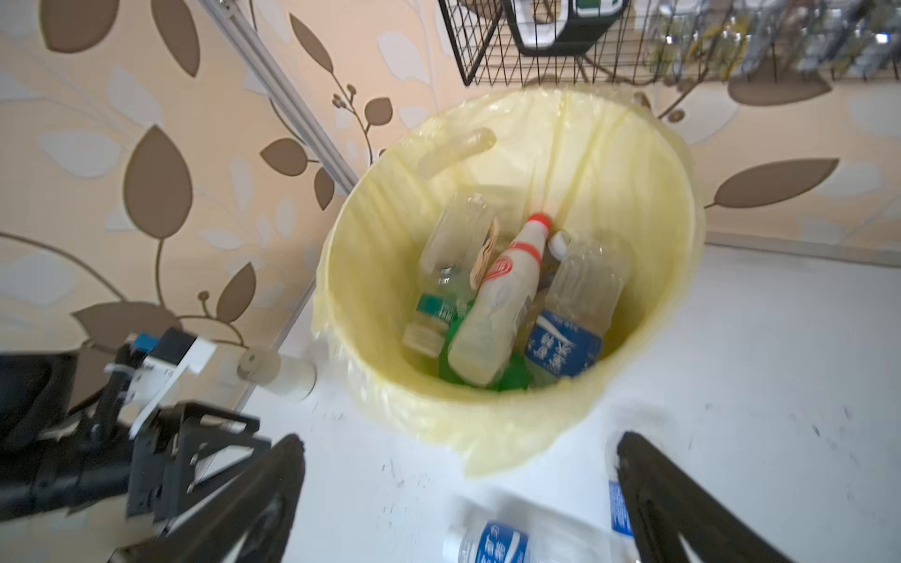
forward reach from the fingertips to the blue label at (502, 544) (cm) = 11.8
the blue label at (502, 544) up/down from approach axis (gripper frame) (cm) = down: 29.9
in-hand camera vertical offset from the gripper axis to the bin at (570, 153) (cm) = up: 5.1
jaw alignment to the white cap at (455, 536) (cm) = left: 0.5 / down: 34.9
the bin at (570, 153) forward distance from tips along the gripper's pointing direction (cm) = 25.5
the bin at (570, 153) L-R distance from jaws (cm) = right: 10.4
the blue label at (502, 544) L-R distance from jaws (cm) = right: 4.5
